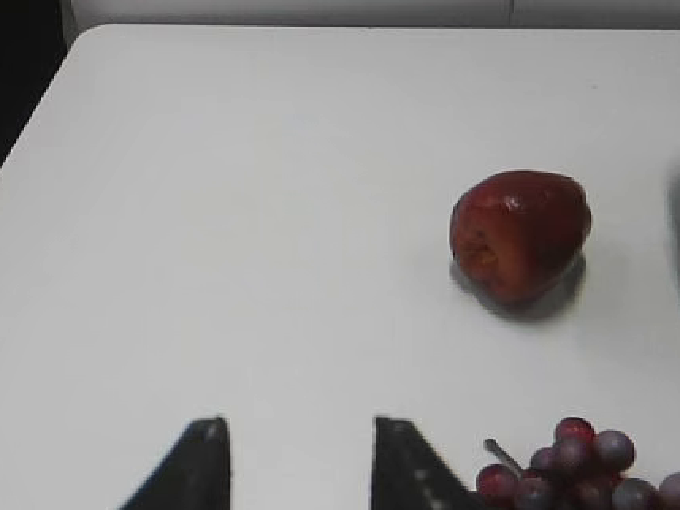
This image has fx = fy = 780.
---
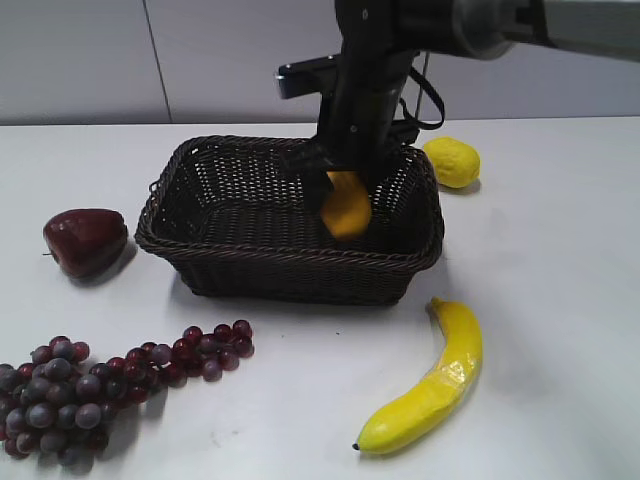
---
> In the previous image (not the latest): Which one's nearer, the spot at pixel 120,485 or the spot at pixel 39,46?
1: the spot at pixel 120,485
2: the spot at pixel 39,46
1
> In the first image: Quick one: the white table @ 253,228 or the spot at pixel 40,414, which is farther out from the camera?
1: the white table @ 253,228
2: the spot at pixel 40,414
1
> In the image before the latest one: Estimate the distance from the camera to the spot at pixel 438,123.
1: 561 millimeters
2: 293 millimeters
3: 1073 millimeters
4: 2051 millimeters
1
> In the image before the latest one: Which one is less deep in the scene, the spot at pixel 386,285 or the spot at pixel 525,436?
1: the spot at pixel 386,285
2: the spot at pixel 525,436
2
